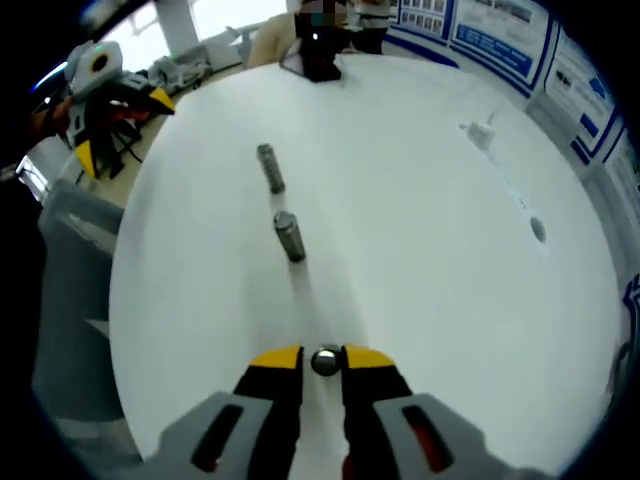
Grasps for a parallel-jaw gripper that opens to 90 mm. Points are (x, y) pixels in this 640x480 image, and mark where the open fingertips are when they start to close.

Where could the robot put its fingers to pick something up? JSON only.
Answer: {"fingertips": [[269, 251], [315, 232]]}

